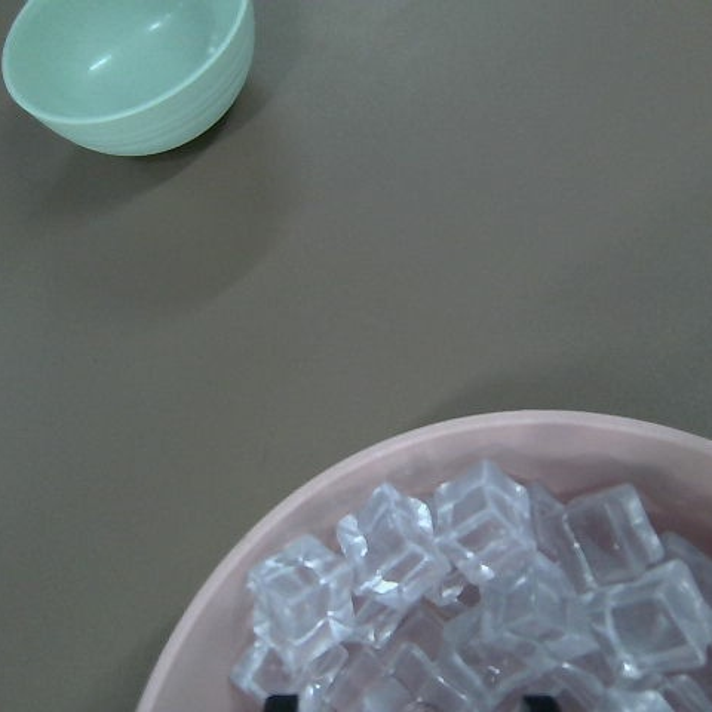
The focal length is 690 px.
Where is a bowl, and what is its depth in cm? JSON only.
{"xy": [129, 77], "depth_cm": 40.1}
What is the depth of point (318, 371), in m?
0.305
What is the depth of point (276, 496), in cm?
28.6
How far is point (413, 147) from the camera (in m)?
0.346
